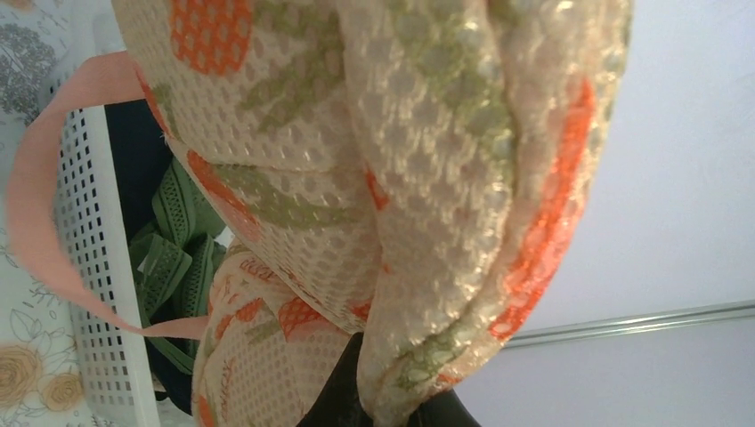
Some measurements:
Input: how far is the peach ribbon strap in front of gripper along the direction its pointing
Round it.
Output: 19 centimetres
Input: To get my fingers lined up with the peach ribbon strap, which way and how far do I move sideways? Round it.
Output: Left: 27 centimetres
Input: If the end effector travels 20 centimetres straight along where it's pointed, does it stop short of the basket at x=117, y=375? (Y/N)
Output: N
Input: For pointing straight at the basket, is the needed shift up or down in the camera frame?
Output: Down
